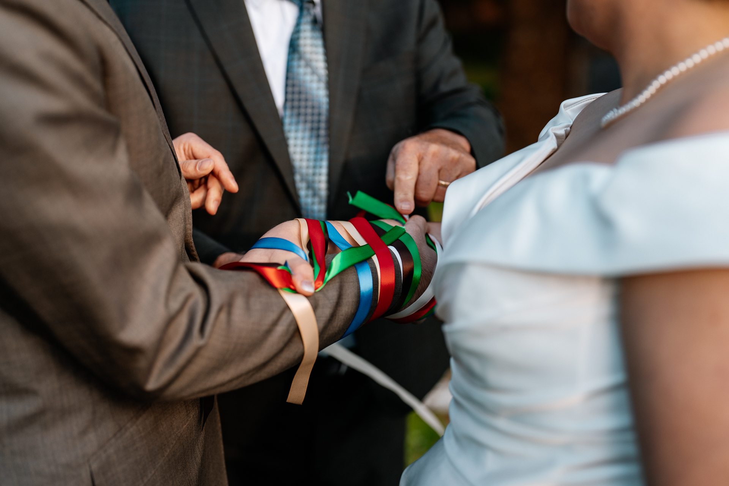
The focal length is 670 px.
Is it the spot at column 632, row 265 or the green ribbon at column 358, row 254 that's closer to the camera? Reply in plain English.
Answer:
It looks like the spot at column 632, row 265 is nearer.
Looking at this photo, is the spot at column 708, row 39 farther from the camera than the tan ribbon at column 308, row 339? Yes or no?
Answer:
No
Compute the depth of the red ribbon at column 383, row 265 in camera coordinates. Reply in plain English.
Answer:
733 millimeters.
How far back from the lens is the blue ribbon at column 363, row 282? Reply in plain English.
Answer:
It's roughly 718 millimeters from the lens.
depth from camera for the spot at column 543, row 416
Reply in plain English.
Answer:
589 millimeters from the camera.
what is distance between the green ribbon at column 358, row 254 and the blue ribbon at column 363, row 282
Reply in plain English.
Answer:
It's about 31 millimeters.
